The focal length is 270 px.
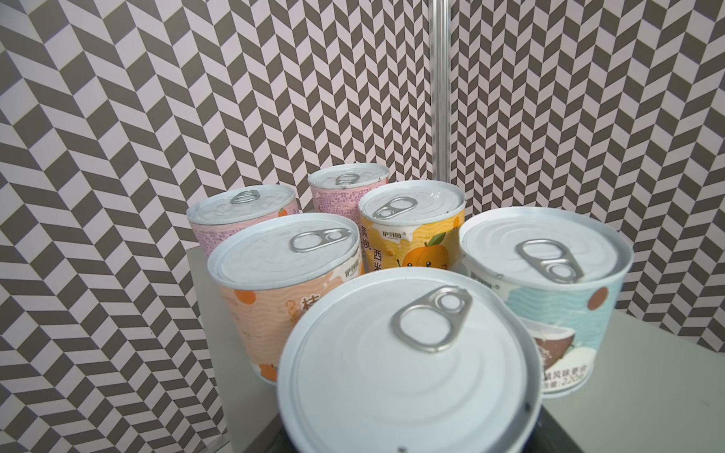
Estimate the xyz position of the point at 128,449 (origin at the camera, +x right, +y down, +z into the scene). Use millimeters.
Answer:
(-341, 309, 430)

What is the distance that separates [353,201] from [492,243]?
134 millimetres

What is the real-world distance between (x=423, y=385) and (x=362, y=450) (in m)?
0.020

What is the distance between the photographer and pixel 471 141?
0.601m

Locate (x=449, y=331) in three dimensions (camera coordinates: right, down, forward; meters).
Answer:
(0.028, 0.031, 0.080)

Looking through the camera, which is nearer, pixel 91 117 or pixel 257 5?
pixel 91 117

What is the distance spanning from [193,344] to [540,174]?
67.0 centimetres

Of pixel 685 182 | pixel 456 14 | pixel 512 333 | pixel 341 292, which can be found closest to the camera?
pixel 512 333

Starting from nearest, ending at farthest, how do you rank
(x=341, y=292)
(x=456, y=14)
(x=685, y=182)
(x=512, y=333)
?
(x=512, y=333)
(x=341, y=292)
(x=685, y=182)
(x=456, y=14)

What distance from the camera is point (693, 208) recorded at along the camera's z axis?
0.334 meters

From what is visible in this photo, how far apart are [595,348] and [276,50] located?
48.8cm

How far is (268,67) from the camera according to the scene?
433 millimetres

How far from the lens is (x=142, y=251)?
1.298 ft

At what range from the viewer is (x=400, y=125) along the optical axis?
0.595m

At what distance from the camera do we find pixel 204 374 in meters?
0.472

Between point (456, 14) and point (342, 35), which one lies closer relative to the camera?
point (342, 35)

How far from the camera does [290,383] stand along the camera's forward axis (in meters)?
0.075

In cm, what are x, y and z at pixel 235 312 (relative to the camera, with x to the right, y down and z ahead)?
(-5.9, 4.0, 13.6)

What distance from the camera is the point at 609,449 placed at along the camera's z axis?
8.9 cm

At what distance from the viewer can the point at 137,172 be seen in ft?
1.236

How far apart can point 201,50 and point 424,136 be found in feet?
1.410

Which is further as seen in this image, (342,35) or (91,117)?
(342,35)

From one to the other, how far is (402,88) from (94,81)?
44.8 cm
